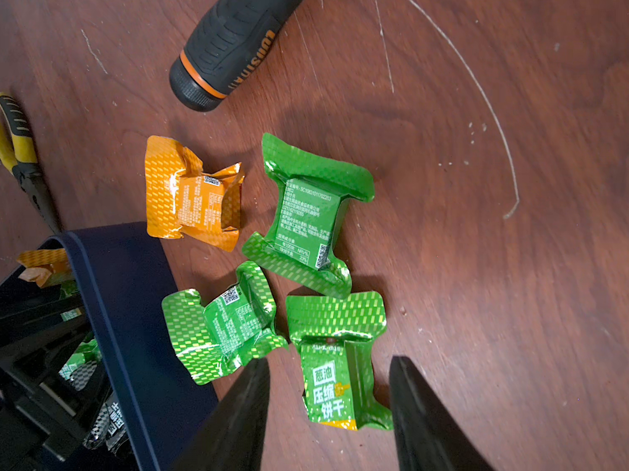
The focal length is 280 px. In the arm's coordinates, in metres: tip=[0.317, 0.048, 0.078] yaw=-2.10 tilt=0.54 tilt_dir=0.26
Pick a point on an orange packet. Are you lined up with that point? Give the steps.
Orange packet: pixel (192, 199)
Where the gripper would land: (380, 310)
Gap right in the picture ≈ -0.126 m
Gap up in the picture ≈ 0.053 m
Picture right, in the arm's axes = (cos(yaw), sin(yaw)) = (cos(-2.10), sin(-2.10)) = (-0.505, -0.863)
Picture up, in the arm's axes = (-sin(yaw), cos(yaw)) = (0.863, -0.505)
Move = gap right × picture right + gap up × picture up = -0.126 × (-0.505, -0.863) + 0.053 × (0.863, -0.505) = (0.109, 0.082) m
Goal = tip + move = (0.317, 0.048) + (0.109, 0.082) = (0.426, 0.130) m
Length of the move = √(0.109² + 0.082²) = 0.136 m
Lined up (within 0.02 m)? 0.136 ≥ 0.02, so no
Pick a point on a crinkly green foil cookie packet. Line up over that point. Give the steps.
Crinkly green foil cookie packet: pixel (223, 333)
Where the gripper would land: (380, 310)
Gap right in the picture ≈ -0.104 m
Gap up in the picture ≈ -0.030 m
Picture right, in the arm's axes = (cos(yaw), sin(yaw)) = (cos(-2.10), sin(-2.10)) = (-0.505, -0.863)
Picture up, in the arm's axes = (-sin(yaw), cos(yaw)) = (0.863, -0.505)
Move = gap right × picture right + gap up × picture up = -0.104 × (-0.505, -0.863) + (-0.030) × (0.863, -0.505) = (0.027, 0.105) m
Goal = tip + move = (0.317, 0.048) + (0.027, 0.105) = (0.344, 0.153) m
Length of the move = √(0.027² + 0.105²) = 0.108 m
Lined up to begin with (within 0.02 m)? 0.108 ≥ 0.02, so no
